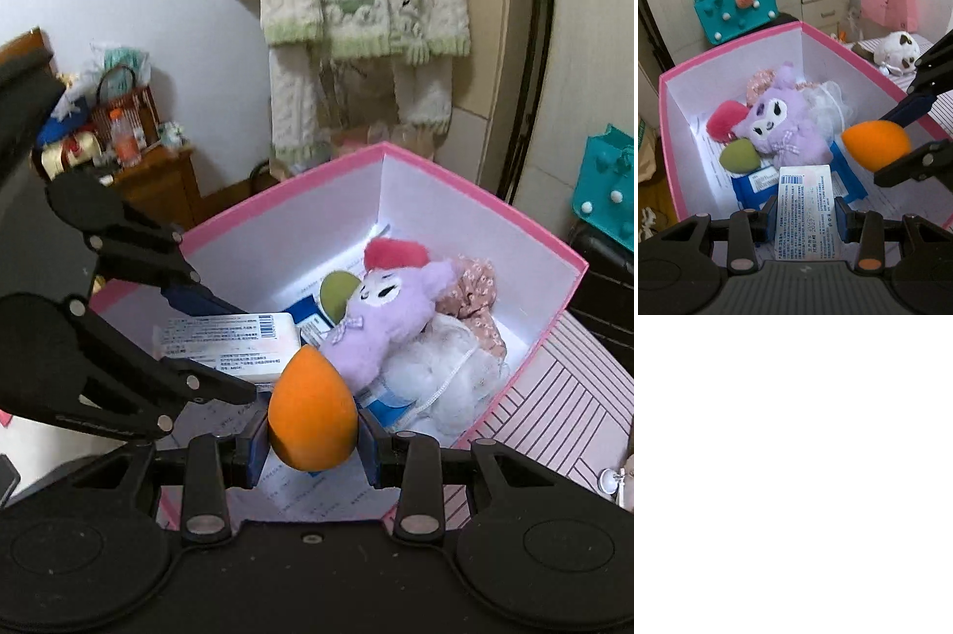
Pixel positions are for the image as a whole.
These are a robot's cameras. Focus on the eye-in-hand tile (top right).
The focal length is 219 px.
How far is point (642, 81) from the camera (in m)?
0.835
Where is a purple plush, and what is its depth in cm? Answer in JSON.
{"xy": [784, 127], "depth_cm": 20.6}
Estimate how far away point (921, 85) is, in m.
0.135
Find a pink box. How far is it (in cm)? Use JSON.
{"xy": [665, 115], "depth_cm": 18.2}
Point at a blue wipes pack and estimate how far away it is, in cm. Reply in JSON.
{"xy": [755, 185], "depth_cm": 23.0}
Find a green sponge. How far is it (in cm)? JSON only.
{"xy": [739, 156], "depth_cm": 23.4}
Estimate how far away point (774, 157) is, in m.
0.221
